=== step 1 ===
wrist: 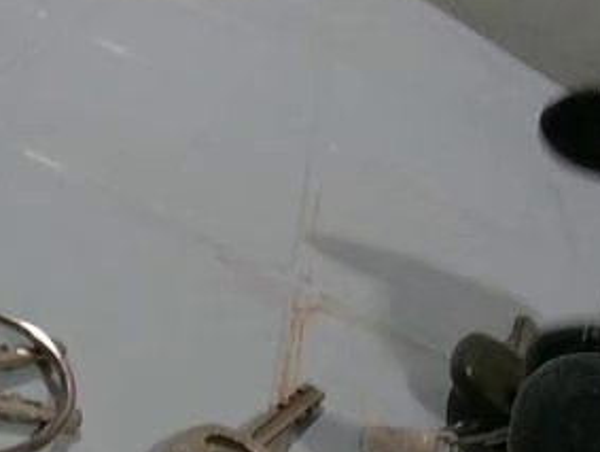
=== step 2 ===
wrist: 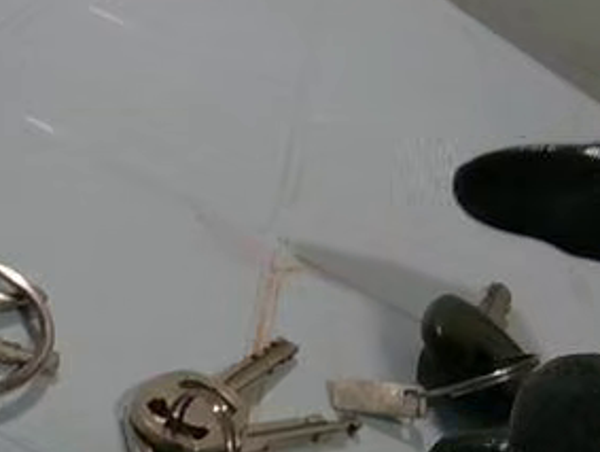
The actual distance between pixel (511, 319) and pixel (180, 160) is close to 0.114 m.
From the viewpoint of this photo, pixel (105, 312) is 0.190 m away.
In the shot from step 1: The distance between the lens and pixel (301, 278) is 0.251 m.
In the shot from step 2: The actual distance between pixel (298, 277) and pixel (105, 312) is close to 0.067 m.
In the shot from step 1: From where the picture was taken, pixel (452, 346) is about 0.251 m away.
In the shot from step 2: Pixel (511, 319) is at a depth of 0.275 m.
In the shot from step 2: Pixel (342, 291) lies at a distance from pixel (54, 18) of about 0.173 m.
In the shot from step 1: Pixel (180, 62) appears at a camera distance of 0.377 m.
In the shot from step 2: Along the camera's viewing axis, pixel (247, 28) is 0.430 m out.
